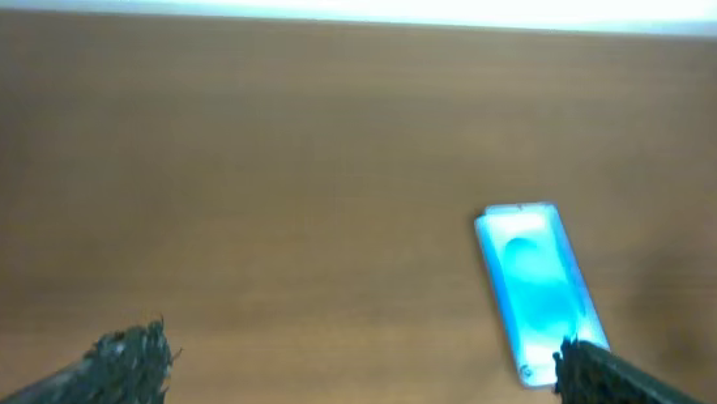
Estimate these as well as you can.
Say how far point (107,241) is from point (311,277). Use m. Just the number. Answer: 0.18
Say how far point (261,345) is from point (173,202). Use m. Just the number. Answer: 0.16
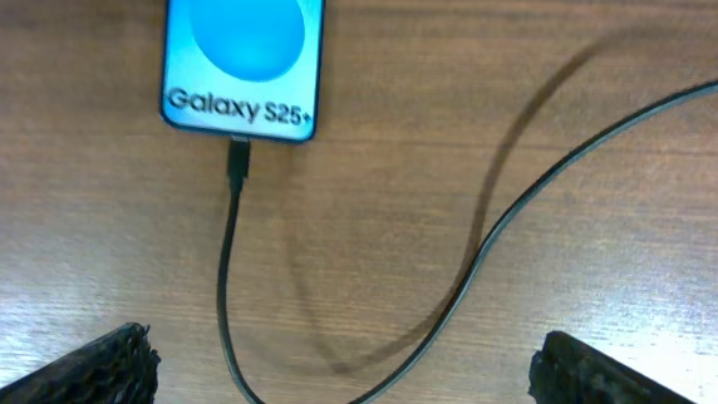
Say how far point (434,59) is from point (485,95). Use m. Just the number. Answer: 0.03
Say how far point (616,378) is from point (196,270). Use m. Just the number. Answer: 0.20
